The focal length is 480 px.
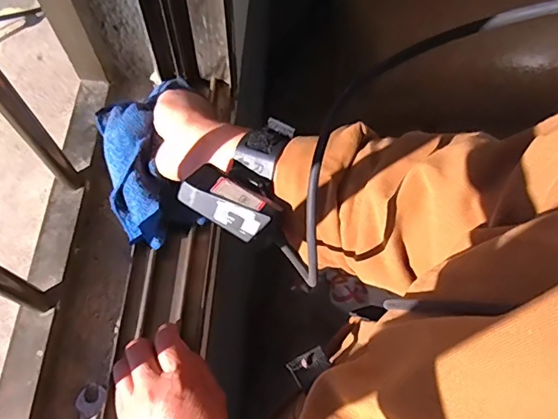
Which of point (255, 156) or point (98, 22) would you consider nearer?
point (255, 156)

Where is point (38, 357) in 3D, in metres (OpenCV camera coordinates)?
(-0.208, 0.129, 0.419)

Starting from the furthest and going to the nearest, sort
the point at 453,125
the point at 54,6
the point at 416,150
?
1. the point at 453,125
2. the point at 54,6
3. the point at 416,150

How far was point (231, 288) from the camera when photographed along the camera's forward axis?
1149 mm

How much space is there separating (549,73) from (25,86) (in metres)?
1.81

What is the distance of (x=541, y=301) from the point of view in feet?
0.44

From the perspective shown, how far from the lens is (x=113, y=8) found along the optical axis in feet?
1.57

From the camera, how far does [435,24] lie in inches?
54.44

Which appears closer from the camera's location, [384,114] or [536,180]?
[536,180]

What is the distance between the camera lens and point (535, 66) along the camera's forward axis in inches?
51.04

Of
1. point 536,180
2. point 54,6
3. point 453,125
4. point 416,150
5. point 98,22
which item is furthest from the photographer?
point 453,125

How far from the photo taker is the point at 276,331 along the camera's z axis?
115.5 centimetres

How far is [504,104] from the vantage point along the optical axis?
134.1 cm

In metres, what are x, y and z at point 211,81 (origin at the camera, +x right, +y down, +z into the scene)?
(-0.074, -0.142, 0.535)

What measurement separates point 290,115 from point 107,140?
1188 mm

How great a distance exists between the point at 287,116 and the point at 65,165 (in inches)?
45.57

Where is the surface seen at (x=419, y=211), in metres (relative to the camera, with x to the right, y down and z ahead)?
(0.085, 0.001, 0.294)

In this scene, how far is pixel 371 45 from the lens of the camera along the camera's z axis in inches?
56.49

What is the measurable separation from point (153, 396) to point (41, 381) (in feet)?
0.46

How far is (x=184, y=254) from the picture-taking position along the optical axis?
45.9cm

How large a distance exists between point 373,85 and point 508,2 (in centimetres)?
42.5

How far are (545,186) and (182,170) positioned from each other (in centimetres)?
27.2
